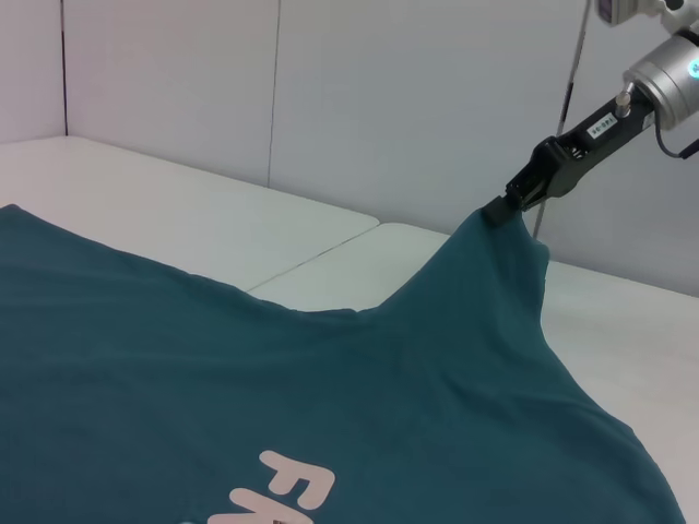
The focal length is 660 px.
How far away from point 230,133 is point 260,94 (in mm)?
79

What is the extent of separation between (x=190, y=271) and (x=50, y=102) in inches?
23.15

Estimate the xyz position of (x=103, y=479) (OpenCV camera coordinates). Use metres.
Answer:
(-0.128, 0.114, 0.359)

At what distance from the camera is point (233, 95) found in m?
0.953

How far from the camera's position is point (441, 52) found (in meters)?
0.801

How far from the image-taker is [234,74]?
3.090 feet

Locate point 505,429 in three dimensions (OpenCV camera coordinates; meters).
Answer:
(0.106, 0.107, 0.437)

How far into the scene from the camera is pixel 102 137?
1.087 meters

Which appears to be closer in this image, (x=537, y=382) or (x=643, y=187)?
(x=537, y=382)

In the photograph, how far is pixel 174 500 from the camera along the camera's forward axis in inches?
13.81

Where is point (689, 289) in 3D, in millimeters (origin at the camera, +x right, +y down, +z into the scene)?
(390, 26, 756)

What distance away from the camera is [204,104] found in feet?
3.213

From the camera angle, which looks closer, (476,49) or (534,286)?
(534,286)

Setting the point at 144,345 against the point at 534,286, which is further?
the point at 534,286

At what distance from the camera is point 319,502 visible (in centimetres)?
36.2

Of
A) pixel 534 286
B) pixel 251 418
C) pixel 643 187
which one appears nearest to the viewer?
pixel 251 418

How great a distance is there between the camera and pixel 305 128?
0.915m

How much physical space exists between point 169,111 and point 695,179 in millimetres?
715

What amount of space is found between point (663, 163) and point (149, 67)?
71.8 cm

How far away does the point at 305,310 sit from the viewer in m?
0.591

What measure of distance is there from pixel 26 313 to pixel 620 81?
625 mm

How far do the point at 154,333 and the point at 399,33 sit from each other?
1.644 ft

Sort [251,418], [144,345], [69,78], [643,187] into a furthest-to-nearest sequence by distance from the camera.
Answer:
[69,78]
[643,187]
[144,345]
[251,418]
